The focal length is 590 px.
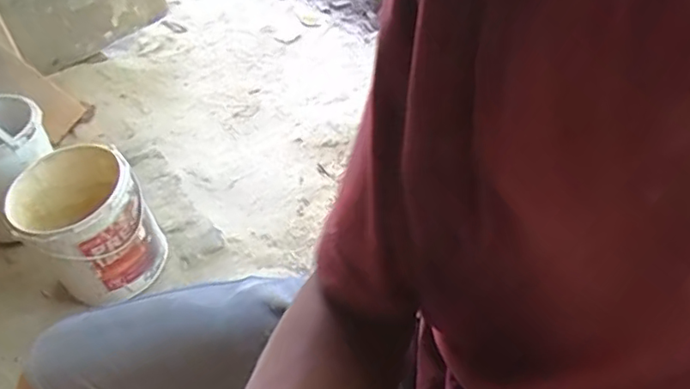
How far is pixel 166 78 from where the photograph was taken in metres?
1.435

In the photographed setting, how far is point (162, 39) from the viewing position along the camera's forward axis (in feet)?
5.060

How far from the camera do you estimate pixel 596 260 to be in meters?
0.233

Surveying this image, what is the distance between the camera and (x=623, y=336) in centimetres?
23.7

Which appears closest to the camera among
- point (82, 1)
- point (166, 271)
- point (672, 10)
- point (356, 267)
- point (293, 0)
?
point (672, 10)

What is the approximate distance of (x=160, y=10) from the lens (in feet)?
5.166

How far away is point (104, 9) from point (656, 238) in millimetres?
1483

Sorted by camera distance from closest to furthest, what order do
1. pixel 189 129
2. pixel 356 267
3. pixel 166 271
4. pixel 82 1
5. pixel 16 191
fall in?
pixel 356 267
pixel 16 191
pixel 166 271
pixel 189 129
pixel 82 1

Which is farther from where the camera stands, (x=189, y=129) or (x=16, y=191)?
(x=189, y=129)

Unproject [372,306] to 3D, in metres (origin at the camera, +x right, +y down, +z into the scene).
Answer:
(0.014, 0.060, 0.314)

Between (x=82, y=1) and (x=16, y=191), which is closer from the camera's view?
(x=16, y=191)

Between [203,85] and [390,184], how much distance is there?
4.009 ft

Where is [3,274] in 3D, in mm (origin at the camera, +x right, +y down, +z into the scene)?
(-583, 136, 993)

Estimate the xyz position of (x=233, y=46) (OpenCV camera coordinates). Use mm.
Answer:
(-302, -399, 1605)

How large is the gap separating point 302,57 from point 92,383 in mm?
1274

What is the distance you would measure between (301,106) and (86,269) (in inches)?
28.05

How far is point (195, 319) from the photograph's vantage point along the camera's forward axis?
48.9 centimetres

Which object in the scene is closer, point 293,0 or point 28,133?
point 28,133

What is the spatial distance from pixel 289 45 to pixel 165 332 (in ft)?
4.213

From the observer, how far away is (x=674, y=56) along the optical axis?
0.188 meters

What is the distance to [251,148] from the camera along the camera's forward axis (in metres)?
1.264

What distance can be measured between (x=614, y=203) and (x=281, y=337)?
18.8cm

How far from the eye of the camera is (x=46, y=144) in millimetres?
986
